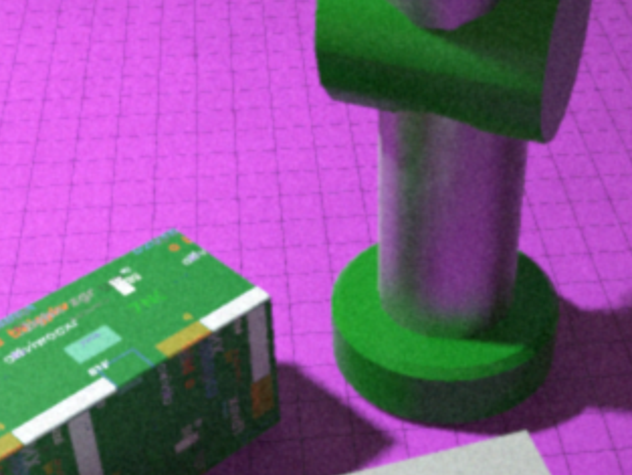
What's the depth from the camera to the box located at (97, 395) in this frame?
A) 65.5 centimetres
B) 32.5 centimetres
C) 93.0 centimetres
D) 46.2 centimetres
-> D
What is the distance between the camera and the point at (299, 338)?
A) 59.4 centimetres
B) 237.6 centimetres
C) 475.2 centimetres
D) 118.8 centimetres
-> A
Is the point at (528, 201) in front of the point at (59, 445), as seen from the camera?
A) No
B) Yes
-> A
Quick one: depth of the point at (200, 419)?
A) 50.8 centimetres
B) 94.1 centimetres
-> A
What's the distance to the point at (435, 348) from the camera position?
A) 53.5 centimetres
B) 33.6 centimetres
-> A
